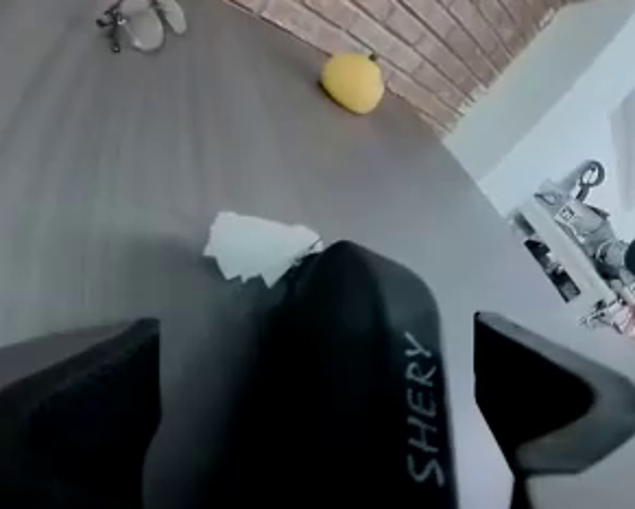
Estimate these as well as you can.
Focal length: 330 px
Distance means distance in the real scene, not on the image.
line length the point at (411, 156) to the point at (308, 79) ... 7.9 inches.
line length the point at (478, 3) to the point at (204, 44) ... 26.8 inches.
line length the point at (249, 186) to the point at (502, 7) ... 33.2 inches.
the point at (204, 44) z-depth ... 11.5 inches.
